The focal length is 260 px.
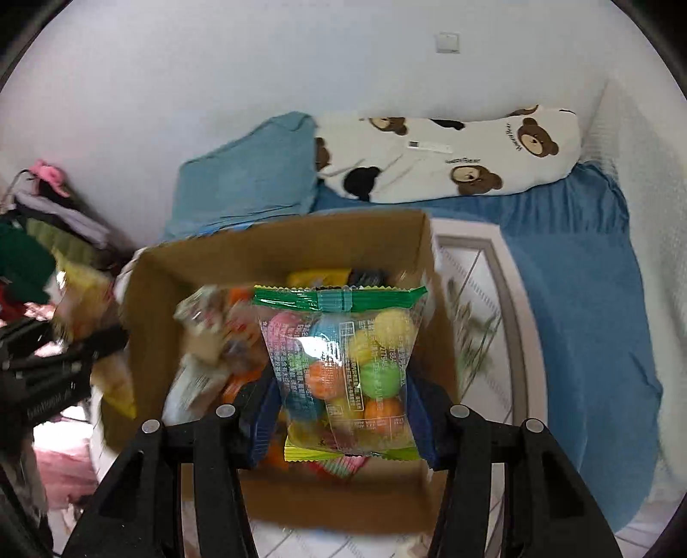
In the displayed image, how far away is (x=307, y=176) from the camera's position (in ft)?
2.786

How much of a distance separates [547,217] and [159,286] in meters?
0.984

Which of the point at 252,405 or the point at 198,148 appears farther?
the point at 198,148

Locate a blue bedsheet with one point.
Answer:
(579, 301)

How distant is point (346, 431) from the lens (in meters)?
0.098

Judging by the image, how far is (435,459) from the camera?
0.203ft

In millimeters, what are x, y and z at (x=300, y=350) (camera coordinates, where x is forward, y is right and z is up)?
(100, -17, -24)

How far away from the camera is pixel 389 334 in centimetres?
9.7

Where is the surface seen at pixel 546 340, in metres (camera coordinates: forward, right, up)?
(0.234, 0.230, -0.059)

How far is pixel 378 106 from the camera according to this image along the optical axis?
803 mm

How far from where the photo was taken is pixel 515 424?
203mm

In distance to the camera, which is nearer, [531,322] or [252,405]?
[252,405]

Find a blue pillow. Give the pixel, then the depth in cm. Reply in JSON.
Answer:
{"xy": [249, 176], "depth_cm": 89.0}

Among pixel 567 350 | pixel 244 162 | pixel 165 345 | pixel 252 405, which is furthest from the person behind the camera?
pixel 244 162

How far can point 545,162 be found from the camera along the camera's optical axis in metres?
0.616

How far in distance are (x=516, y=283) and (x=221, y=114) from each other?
1.110 metres

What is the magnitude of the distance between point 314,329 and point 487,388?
221mm

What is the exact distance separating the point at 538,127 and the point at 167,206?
1.821 meters

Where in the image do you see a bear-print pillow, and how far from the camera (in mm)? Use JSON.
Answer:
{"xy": [451, 155], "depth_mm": 753}

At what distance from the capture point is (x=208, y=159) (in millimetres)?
956
